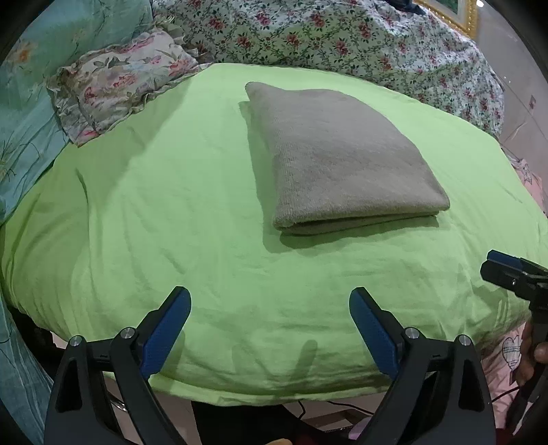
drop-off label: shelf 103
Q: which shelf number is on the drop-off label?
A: shelf 103
Q: depth check: the spot at (435, 186) beyond the ruffled floral pillow @ (116, 82)? Format: JSON
A: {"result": false}
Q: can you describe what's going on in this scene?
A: a folded grey-beige cloth item is lying on a bed covered with a light green sheet. there's a floral pillow at the upper left and bunched floral fabric along the back. black gripper fingers reach in from the bottom, and another black gripper shows at the right edge.
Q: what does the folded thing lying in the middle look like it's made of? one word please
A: fabric
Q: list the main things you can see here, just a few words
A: green sheet, folded grey-beige cloth, floral pillow, floral fabric, black grippers
